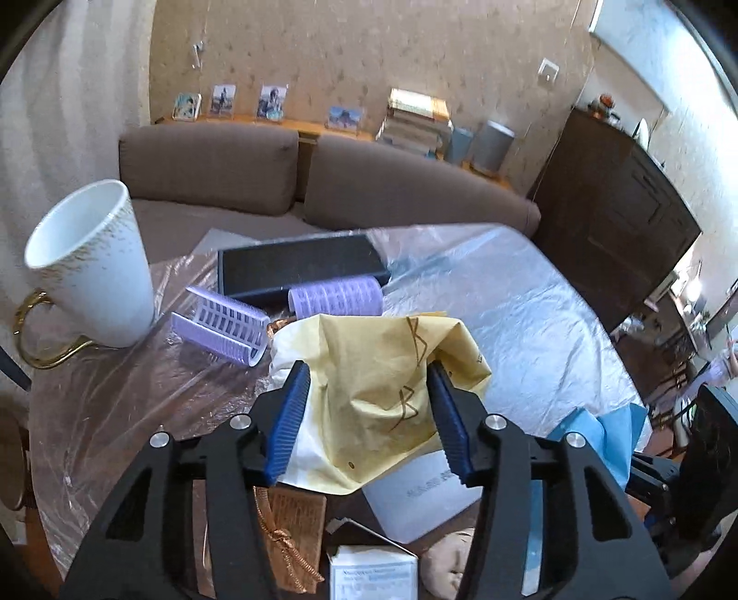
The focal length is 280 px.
50 centimeters — is the point at column 166, row 199 closer than that to the camera? (Y/N) -> N
what depth is the point at column 445, row 299 at
Answer in a sentence. -> The photo places the point at column 445, row 299 at a depth of 28.6 centimeters.
I'd like the distance from the camera to the point at column 296, row 469. Answer in a sentence. -> The point at column 296, row 469 appears at a camera distance of 9.2 centimeters.
